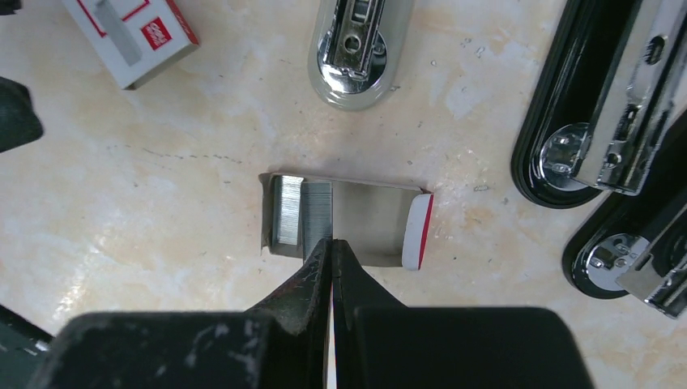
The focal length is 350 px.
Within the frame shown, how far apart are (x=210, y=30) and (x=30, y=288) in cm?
18.2

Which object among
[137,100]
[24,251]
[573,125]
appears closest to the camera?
[573,125]

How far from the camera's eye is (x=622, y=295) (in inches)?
6.36

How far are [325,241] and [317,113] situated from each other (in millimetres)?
59

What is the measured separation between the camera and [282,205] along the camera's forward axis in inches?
6.63

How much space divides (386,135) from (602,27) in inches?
3.54

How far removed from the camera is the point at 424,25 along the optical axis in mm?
143

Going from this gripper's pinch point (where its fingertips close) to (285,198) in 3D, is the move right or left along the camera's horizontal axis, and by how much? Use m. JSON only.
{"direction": "left", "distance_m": 0.024}

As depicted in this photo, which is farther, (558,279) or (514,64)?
(558,279)

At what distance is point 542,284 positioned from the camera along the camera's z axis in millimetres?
171

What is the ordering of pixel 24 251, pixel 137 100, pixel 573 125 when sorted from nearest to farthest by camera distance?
1. pixel 573 125
2. pixel 137 100
3. pixel 24 251

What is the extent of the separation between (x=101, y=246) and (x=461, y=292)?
19.2 cm

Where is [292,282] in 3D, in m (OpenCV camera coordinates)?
(-0.014, 0.024, 0.096)

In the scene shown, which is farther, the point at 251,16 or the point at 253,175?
the point at 253,175

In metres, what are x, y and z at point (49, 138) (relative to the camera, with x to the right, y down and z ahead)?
(-0.147, -0.029, 0.172)

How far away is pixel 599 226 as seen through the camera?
0.506 ft

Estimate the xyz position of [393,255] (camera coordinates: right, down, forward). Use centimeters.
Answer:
(2.4, 2.9, 17.0)

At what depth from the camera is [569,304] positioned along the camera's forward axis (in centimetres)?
17.3

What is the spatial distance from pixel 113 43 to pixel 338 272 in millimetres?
135

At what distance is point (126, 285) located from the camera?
0.635ft

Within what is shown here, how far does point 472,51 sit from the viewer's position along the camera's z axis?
145mm

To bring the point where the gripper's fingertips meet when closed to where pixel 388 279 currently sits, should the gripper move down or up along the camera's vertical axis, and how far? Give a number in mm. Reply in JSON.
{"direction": "down", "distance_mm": 22}

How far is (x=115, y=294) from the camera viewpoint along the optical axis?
0.642 feet

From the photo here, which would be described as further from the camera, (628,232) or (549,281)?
(549,281)

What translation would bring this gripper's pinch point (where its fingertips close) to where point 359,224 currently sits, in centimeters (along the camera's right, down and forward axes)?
(1.1, -0.7, 1.9)

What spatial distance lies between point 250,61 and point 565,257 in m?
0.171

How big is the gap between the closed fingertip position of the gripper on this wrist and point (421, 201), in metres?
0.043
